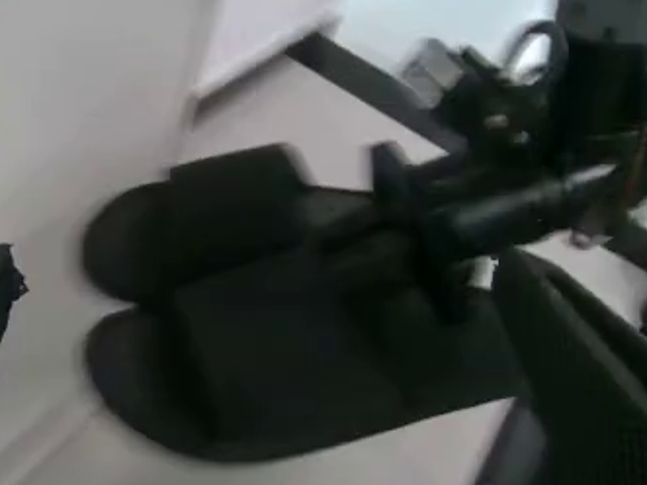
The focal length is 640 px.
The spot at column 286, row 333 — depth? Approximately 34.4 cm
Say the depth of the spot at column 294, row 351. Approximately 34.1 cm
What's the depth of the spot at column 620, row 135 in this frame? Approximately 33.3 cm
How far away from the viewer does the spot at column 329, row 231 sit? Approximately 36.1 cm
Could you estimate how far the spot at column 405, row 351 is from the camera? Approximately 36.1 cm
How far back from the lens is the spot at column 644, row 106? Approximately 32.3 cm
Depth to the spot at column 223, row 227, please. Approximately 35.7 cm
